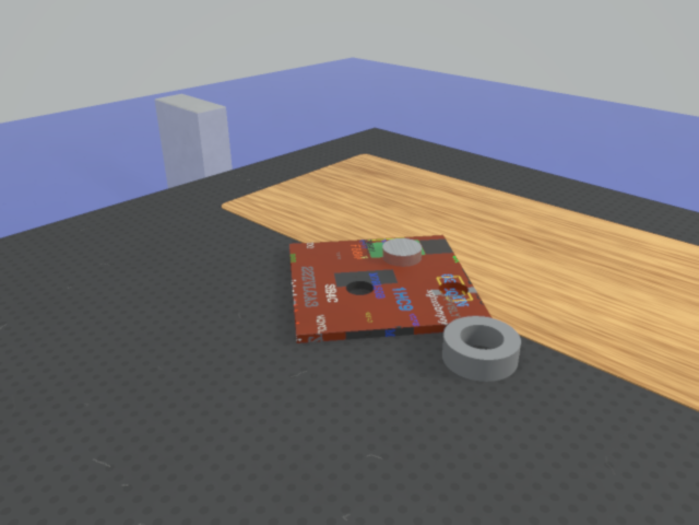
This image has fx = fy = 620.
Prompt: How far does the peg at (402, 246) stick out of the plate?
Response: About 1.1 centimeters

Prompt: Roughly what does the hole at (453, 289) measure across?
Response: About 2.6 centimeters

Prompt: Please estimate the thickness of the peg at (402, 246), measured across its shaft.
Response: About 3.7 centimeters

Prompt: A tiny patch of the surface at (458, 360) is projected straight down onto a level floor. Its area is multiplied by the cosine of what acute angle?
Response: About 90 degrees

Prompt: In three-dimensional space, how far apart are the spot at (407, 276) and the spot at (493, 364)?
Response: About 14.5 centimeters

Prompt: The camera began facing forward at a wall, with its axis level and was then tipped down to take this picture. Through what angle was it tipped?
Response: About 28 degrees

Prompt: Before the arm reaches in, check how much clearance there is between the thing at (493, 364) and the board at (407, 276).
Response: About 0.7 centimeters

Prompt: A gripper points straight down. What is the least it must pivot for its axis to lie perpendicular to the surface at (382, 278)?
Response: About 0 degrees

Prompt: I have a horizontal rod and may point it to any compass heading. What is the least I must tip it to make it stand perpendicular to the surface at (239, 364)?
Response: About 90 degrees

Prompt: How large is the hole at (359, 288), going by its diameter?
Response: About 2.5 centimeters

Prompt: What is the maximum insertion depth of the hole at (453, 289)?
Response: About 0.7 centimeters

